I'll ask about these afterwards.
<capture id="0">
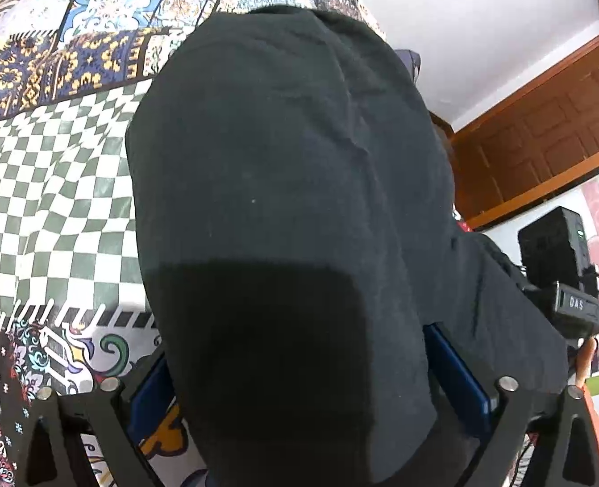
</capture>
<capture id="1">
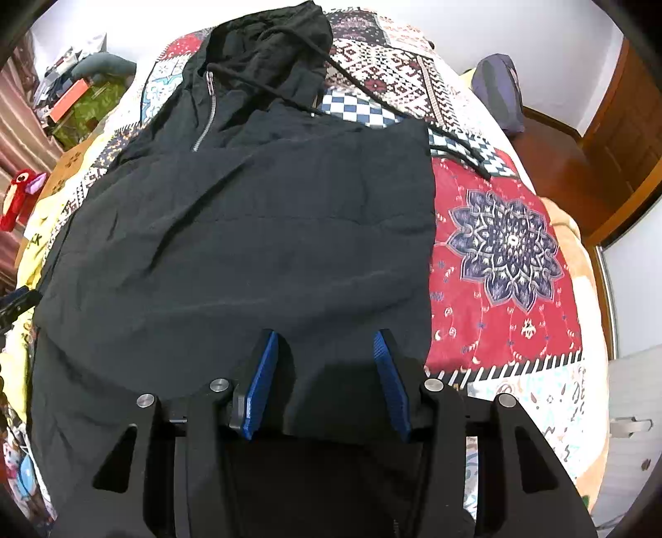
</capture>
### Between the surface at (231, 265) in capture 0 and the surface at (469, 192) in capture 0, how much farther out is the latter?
approx. 1.62 m

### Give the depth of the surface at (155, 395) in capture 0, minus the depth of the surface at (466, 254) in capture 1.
-0.11 m

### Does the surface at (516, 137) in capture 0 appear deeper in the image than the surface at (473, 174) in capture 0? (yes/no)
no

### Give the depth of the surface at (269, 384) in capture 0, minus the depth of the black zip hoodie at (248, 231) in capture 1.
-0.09 m

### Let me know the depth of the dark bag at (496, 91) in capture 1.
approx. 0.77 m

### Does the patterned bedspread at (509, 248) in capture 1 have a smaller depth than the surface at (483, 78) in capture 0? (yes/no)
yes

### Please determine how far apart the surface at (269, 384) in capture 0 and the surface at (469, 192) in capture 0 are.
approx. 2.09 m

